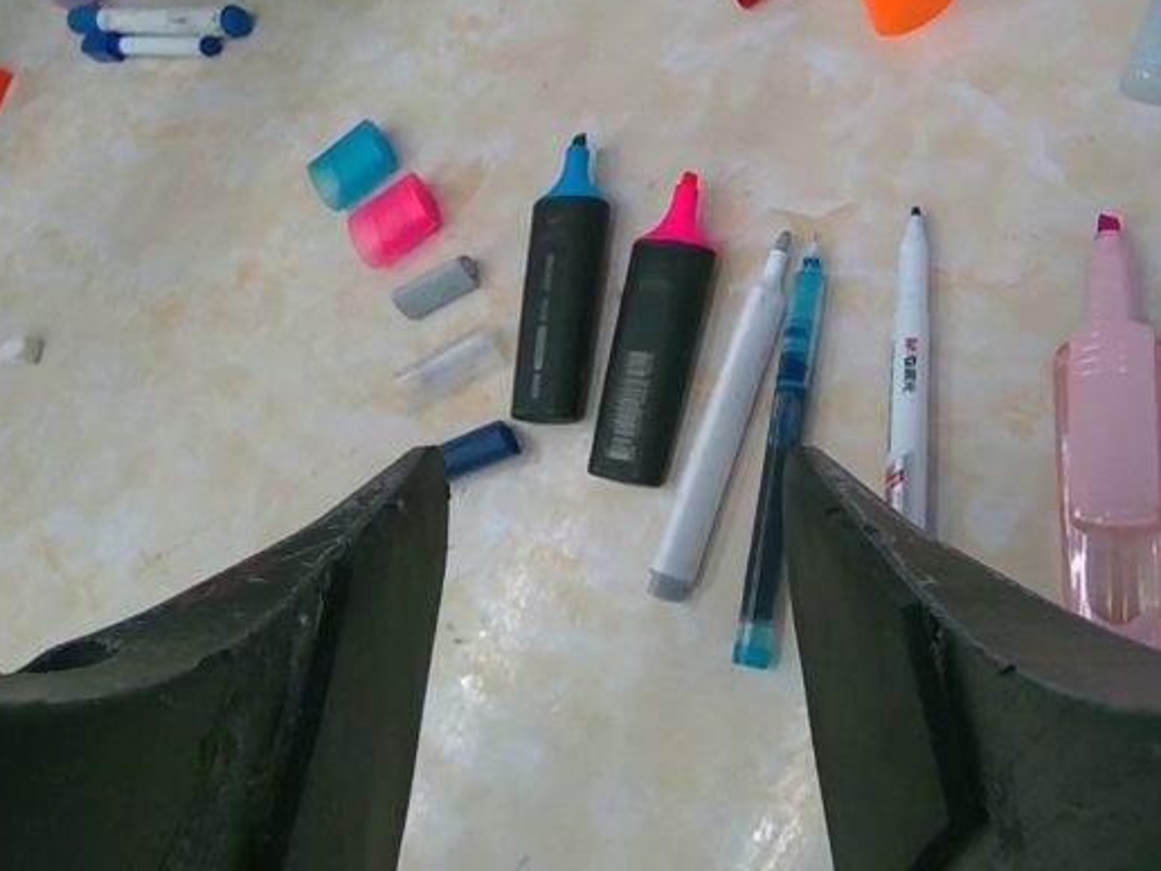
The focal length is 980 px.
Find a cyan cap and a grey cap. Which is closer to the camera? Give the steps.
Cyan cap: at (352, 160), depth ≈ 38.1 cm
Grey cap: at (435, 284), depth ≈ 34.4 cm
Compare the depths: 34.4 < 38.1
Closer to the camera: grey cap
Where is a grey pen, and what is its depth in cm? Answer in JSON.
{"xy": [725, 421], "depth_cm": 27.6}
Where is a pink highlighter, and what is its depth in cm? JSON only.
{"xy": [1112, 433], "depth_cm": 22.7}
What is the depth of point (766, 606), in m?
0.257
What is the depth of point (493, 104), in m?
0.374
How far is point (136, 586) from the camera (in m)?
0.377
